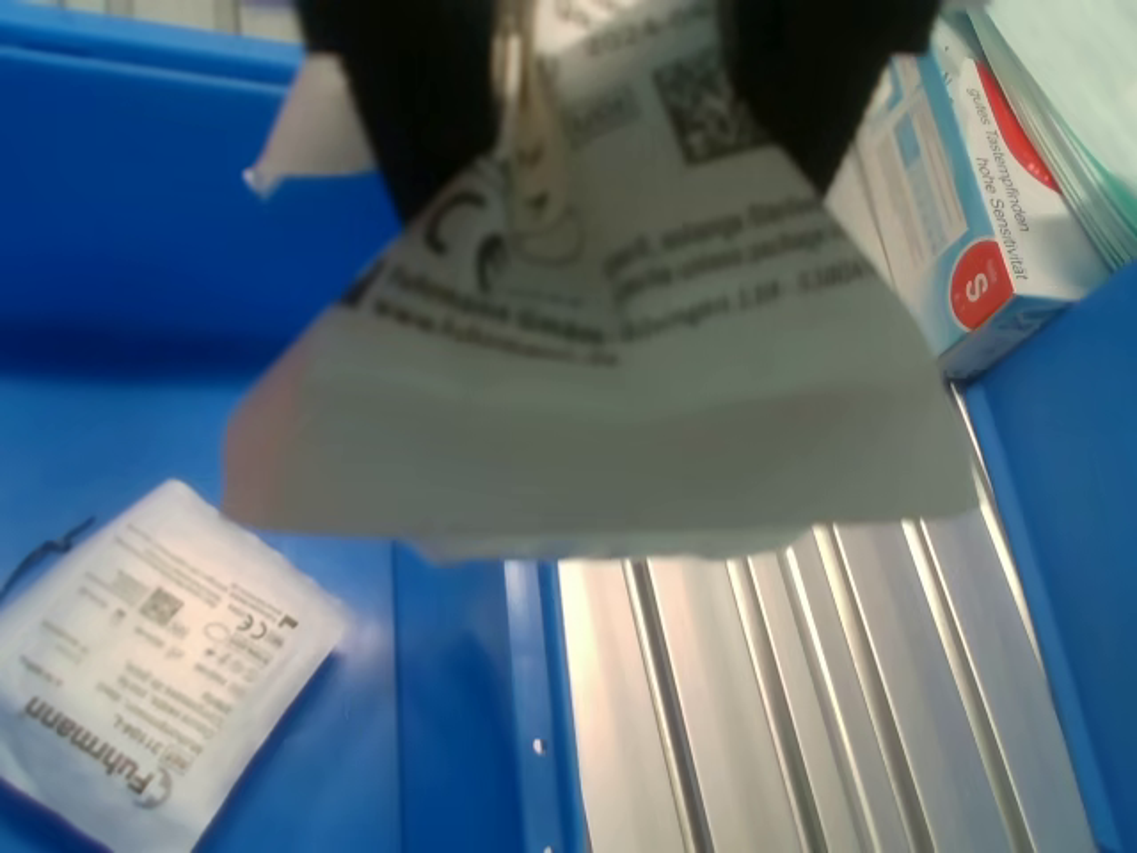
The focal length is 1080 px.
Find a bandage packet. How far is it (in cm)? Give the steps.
Position in the image: (155, 656)
Opposite edges: (30, 588), (257, 748)
Size in pixels = √((257 - 30)² + (748 - 588)²) = 278 px
True size ≈ 7.3 cm
Depth = focal length · true size / size in pixels = 1080 · 7.3 / 278 = 28.4 cm
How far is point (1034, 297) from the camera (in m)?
0.433
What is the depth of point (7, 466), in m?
0.325
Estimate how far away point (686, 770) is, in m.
0.354
